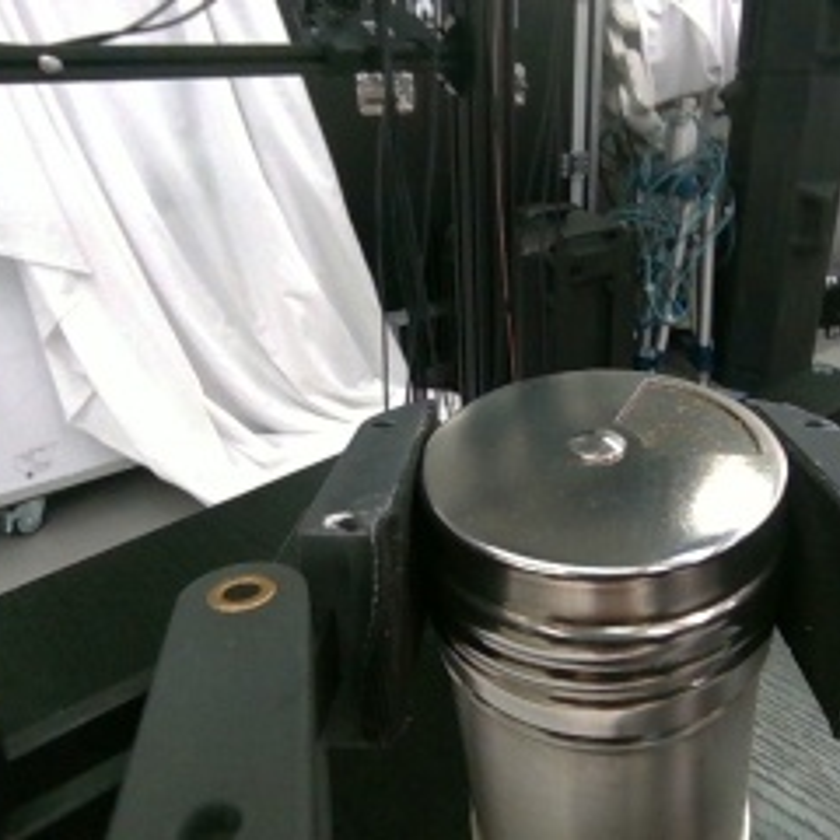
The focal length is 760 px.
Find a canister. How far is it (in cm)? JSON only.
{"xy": [603, 579], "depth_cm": 6.8}
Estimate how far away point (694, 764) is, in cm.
8.1
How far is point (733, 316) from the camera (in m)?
2.362
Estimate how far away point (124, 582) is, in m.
0.252
